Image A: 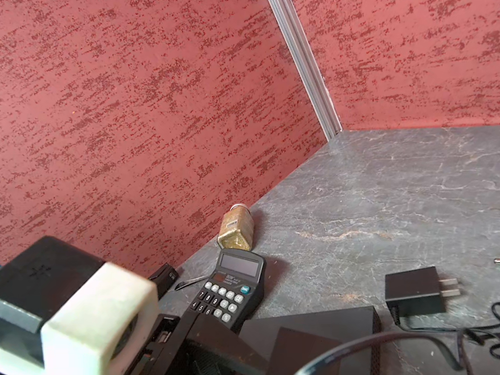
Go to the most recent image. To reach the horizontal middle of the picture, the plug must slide left.
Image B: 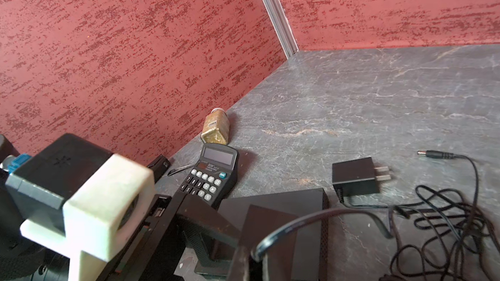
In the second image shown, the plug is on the right.
